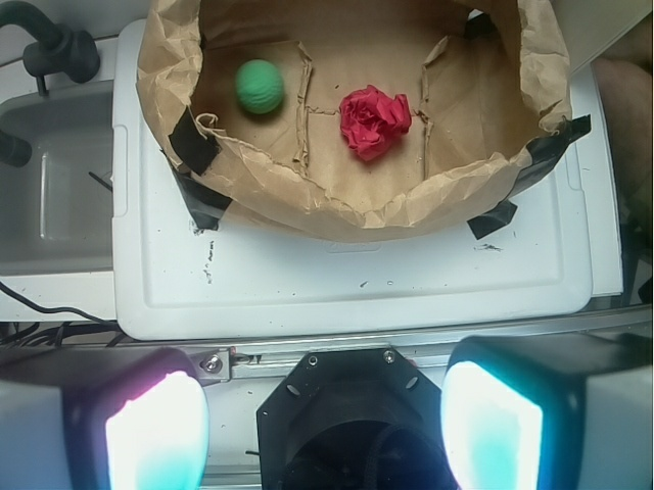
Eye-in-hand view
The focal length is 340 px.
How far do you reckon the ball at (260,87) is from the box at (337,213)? 179 mm.
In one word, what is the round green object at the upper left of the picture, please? Ball
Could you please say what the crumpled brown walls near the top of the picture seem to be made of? They seem to be made of brown paper.
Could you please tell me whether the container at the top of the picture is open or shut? It is open, with its inside visible from above.
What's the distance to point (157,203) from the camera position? 303 mm.
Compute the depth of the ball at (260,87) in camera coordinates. 281 mm.
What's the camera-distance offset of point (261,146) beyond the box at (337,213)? 134 mm.
